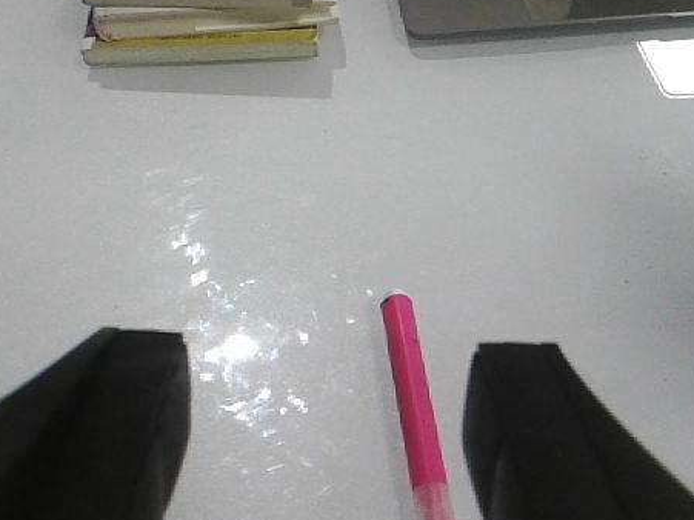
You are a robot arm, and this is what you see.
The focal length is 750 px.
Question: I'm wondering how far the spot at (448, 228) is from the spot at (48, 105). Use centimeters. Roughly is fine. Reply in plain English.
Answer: A string stretched from the spot at (48, 105) to the spot at (448, 228) would measure 26 cm.

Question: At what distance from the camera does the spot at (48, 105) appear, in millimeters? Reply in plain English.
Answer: The spot at (48, 105) appears at a camera distance of 468 mm.

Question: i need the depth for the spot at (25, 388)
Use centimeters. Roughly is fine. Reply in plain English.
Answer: From the lens, the spot at (25, 388) is about 9 cm away.

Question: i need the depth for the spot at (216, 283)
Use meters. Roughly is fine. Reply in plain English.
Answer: The spot at (216, 283) sits 0.39 m from the camera.

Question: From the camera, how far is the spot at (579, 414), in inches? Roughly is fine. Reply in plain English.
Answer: Looking through the camera, the spot at (579, 414) is about 4 in away.

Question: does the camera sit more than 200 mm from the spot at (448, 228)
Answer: yes

